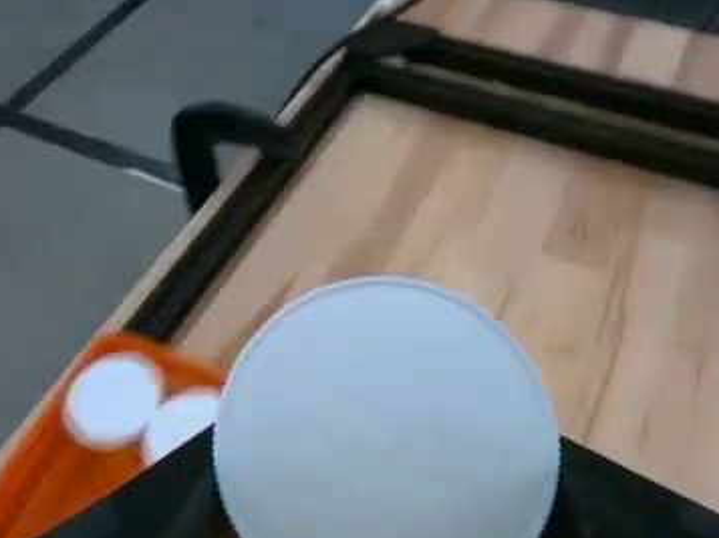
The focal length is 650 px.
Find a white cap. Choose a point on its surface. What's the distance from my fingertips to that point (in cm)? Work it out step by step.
Where the fingertips would meet: pixel (381, 449), depth ≈ 11.0 cm
White cap: pixel (385, 438), depth ≈ 8.2 cm
Ahead = object depth − fingertip depth = 8.2 − 11.0 = -2.8 cm
Right of the fingertips ≈ -0.2 cm
Down from the fingertips ≈ -0.6 cm
Distance = √(ahead² + right² + down²) = √((-2.8)² + (-0.2)² + (-0.6)²) = 2.9 cm
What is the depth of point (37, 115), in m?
1.855
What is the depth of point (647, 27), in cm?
56.4
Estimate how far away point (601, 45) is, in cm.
55.1
